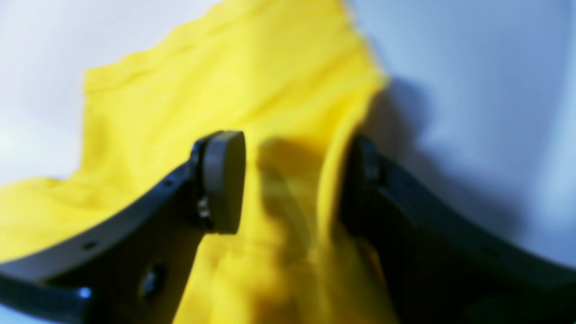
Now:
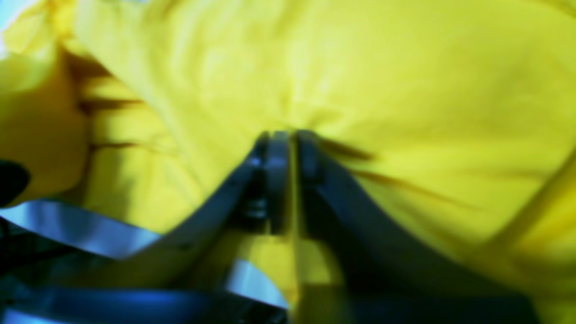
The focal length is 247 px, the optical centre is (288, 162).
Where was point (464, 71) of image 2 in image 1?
out of view
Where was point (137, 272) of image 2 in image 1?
on the gripper
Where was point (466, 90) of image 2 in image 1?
out of view
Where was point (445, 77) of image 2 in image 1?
out of view
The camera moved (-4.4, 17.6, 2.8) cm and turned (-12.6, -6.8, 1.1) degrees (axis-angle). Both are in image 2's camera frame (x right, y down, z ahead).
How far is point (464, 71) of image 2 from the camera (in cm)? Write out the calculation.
Match in image 1: out of view, so can't triangulate
Depth ≈ 9.9 cm
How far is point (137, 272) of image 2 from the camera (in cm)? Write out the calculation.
Match in image 1: it moves with the camera, so can't triangulate
Depth ≈ 5.1 cm
